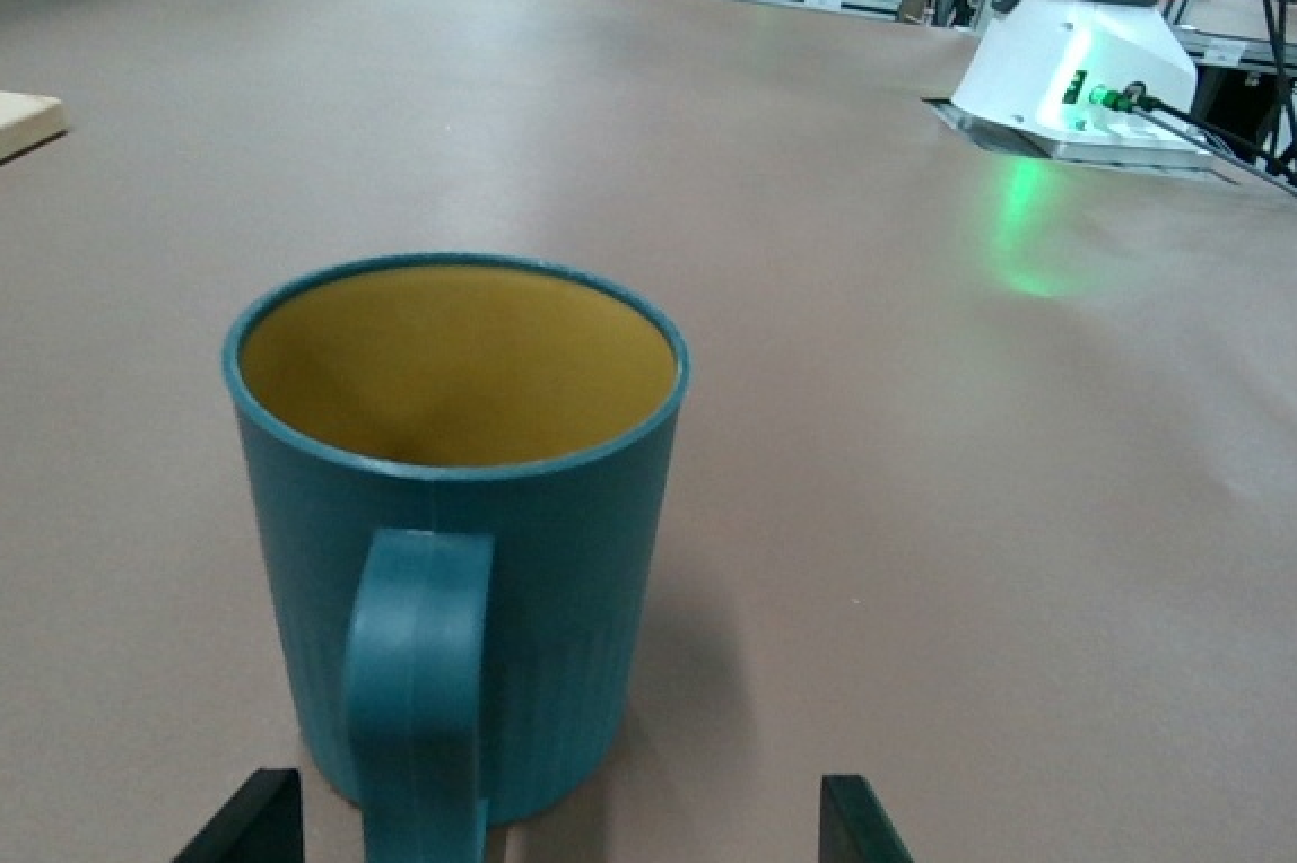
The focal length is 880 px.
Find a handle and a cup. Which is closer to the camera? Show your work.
Handle: at (414, 649), depth ≈ 11.9 cm
Cup: at (459, 419), depth ≈ 20.5 cm
Compare the depths: 11.9 < 20.5
Answer: handle
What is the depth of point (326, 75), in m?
0.691
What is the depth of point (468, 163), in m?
0.541
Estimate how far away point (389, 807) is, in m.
0.129
